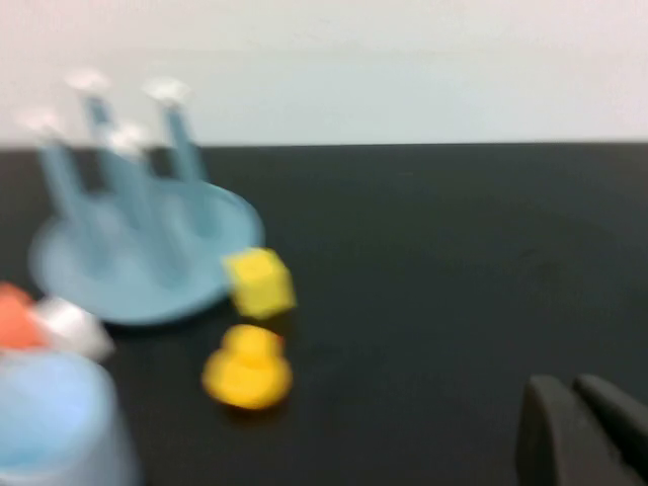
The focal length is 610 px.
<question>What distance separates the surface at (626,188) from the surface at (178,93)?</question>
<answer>Straight line: 0.350 meters.</answer>
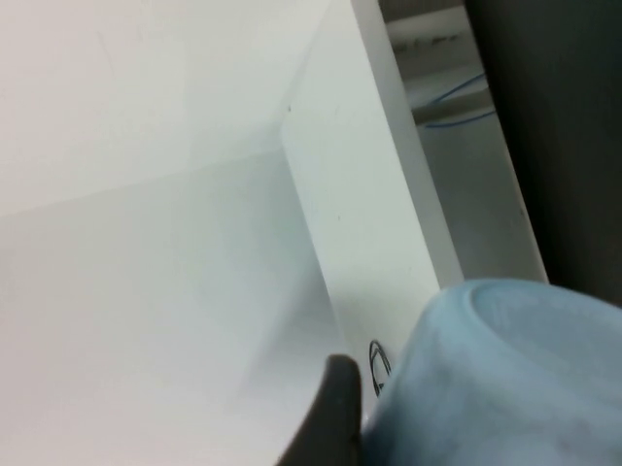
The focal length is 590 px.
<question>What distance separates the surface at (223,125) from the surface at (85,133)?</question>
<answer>Straight line: 0.229 meters.</answer>
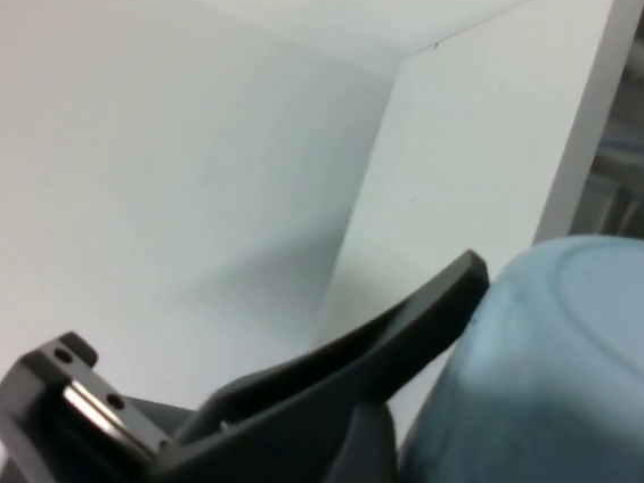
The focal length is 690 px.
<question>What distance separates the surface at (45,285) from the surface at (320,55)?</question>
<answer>Straight line: 0.535 meters.</answer>
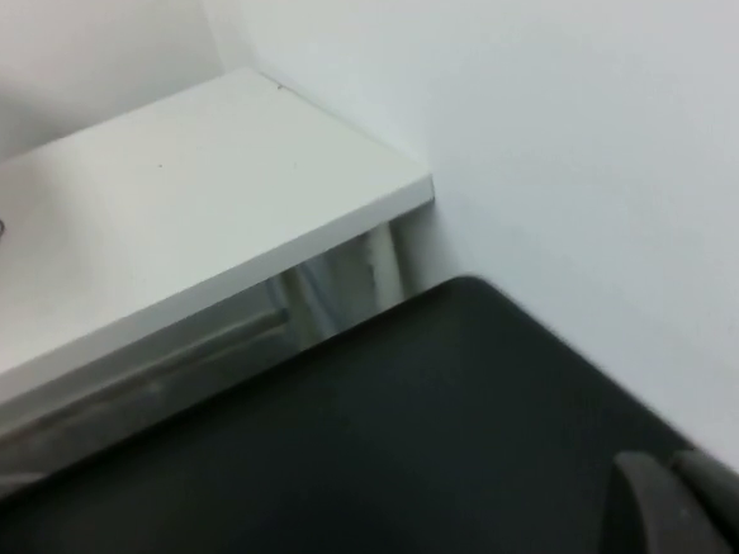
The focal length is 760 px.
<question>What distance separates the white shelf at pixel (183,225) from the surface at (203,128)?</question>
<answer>Straight line: 0.270 meters.</answer>
